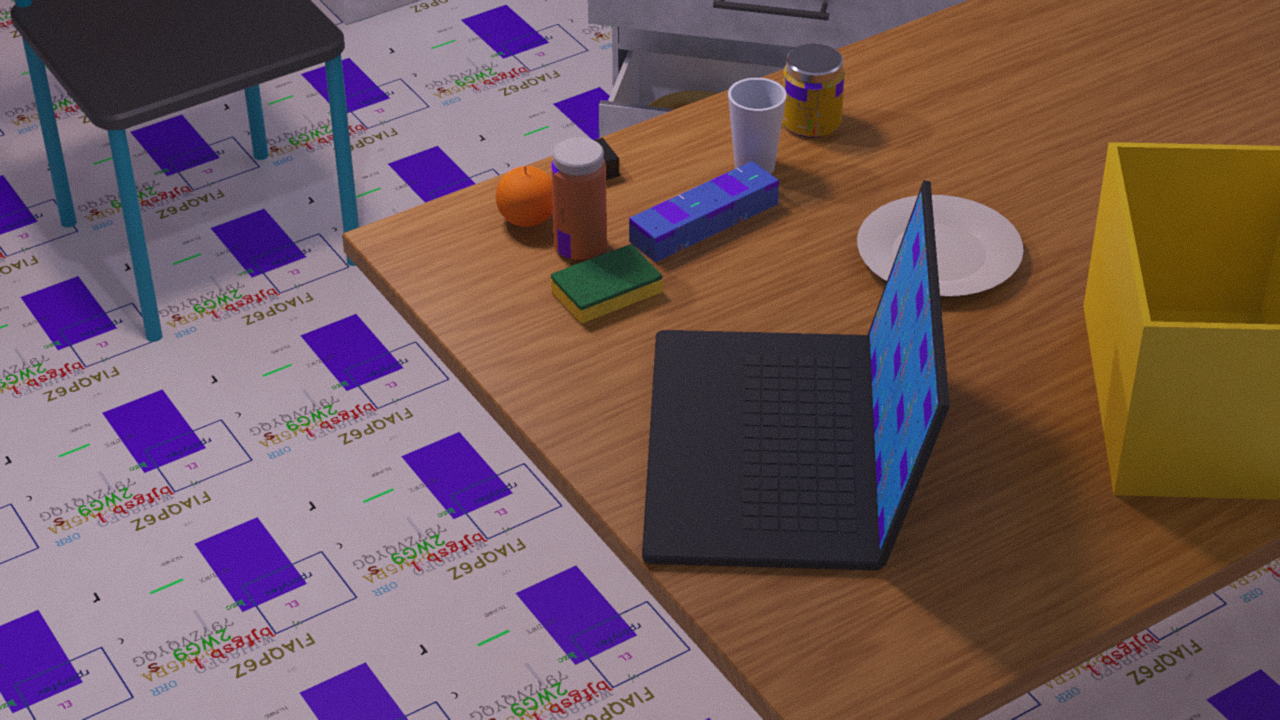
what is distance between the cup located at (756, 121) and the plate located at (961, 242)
The distance from the cup located at (756, 121) to the plate located at (961, 242) is 27 cm.
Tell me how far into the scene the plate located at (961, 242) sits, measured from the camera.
The range from the camera to the plate located at (961, 242) is 263 cm.
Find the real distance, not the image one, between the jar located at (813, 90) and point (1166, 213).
Going straight from the jar located at (813, 90) to point (1166, 213) covers 49 cm.
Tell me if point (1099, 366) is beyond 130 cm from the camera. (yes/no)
Yes
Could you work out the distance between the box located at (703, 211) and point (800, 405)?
A straight line from the box located at (703, 211) to point (800, 405) would be 32 cm long.
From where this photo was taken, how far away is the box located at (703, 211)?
The camera's distance to the box located at (703, 211) comes out to 262 cm.
